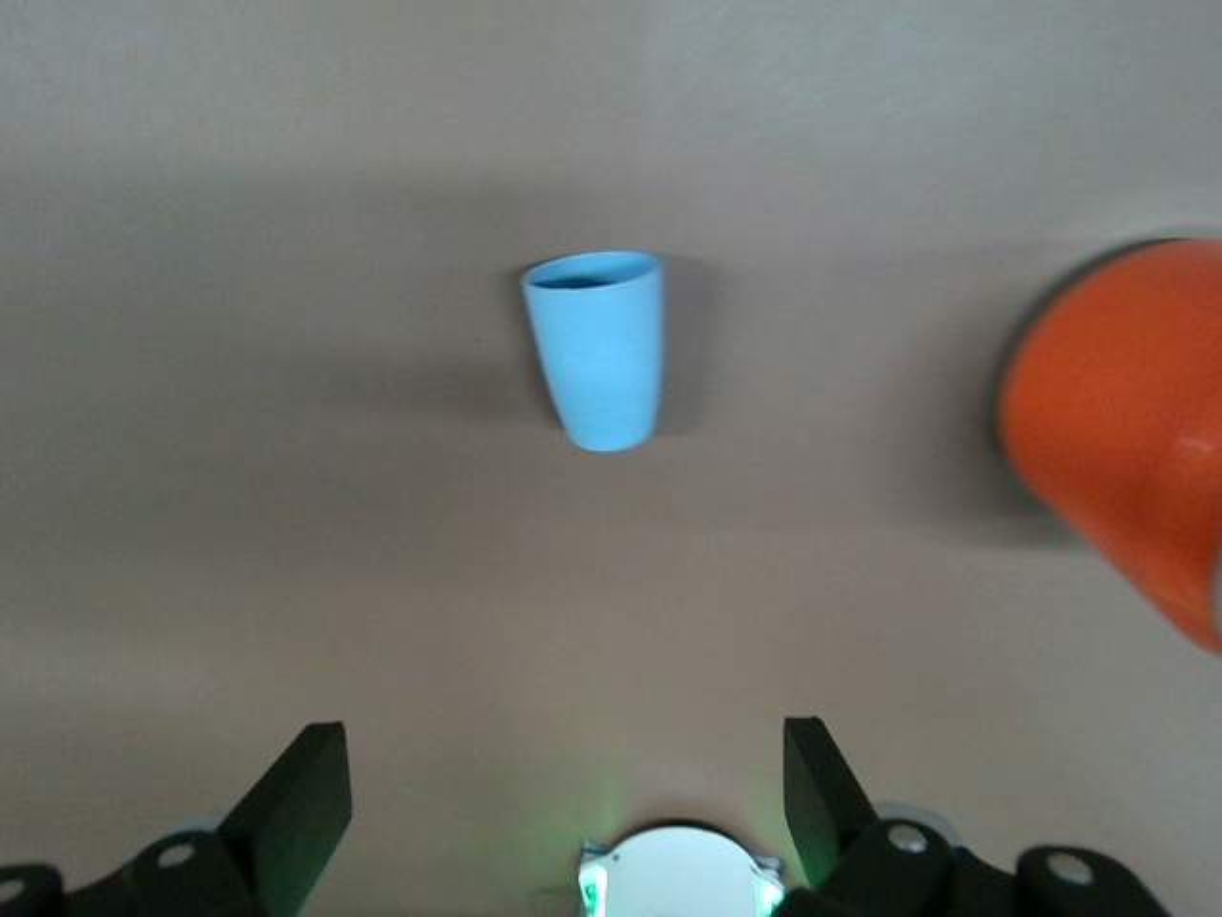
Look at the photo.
Operator: How much is the width of the cup?
Robot: Looks like 2.9 inches.
Operator: What is the Euclidean distance between the cup at (598,350) and the can at (1127,430)?
Robot: approx 10.5 inches
Operator: What's the camera's distance to the cup?
Robot: Approximately 16.3 inches.
Operator: What does the cup measure lengthwise?
Robot: Best guess, 4.7 inches.
